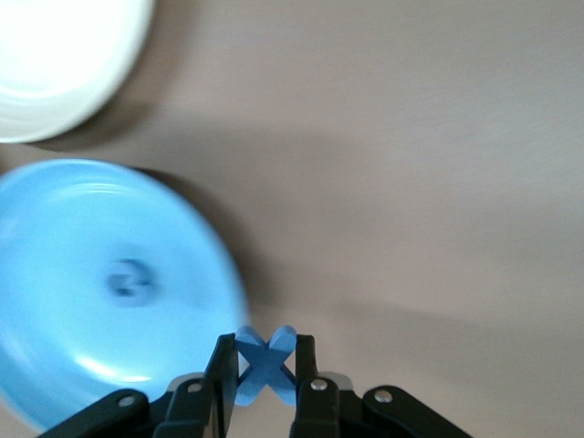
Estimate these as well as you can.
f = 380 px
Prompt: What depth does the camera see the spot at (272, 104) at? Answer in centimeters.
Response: 21.6

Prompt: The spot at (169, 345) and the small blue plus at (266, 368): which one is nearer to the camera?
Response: small blue plus at (266, 368)

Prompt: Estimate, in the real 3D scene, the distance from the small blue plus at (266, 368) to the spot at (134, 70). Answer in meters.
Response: 0.189

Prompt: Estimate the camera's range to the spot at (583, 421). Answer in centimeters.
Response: 22.2

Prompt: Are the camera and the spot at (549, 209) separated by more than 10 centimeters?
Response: Yes.

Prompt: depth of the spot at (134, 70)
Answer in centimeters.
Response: 22.5

